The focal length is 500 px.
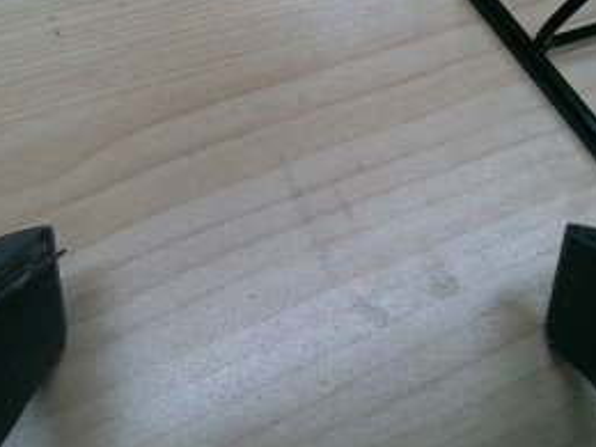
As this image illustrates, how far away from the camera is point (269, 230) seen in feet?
0.359

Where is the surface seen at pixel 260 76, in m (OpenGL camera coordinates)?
(-0.010, 0.038, -0.127)

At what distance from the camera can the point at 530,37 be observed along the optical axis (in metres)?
0.134

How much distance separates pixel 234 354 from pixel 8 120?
0.081 metres

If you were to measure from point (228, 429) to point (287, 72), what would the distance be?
0.086 meters

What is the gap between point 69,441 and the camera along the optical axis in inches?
3.53

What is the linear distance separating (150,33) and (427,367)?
0.107 meters

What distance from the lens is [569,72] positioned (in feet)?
0.436

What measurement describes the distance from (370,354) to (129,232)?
57mm

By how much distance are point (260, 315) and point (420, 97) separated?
6.8cm

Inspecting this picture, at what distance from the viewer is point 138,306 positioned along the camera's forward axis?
0.101 metres

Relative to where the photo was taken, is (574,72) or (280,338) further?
(574,72)

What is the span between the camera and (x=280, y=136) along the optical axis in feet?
0.392

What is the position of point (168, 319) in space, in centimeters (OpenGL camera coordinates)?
(-2.7, -2.0, -10.0)

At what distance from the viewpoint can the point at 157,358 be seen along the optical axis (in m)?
0.097

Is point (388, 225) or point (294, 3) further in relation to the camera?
point (294, 3)

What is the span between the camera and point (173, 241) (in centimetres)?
10.7

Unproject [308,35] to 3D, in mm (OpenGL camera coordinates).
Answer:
(2, 50, -133)

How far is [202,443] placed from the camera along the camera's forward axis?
0.091 meters

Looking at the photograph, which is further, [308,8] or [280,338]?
[308,8]
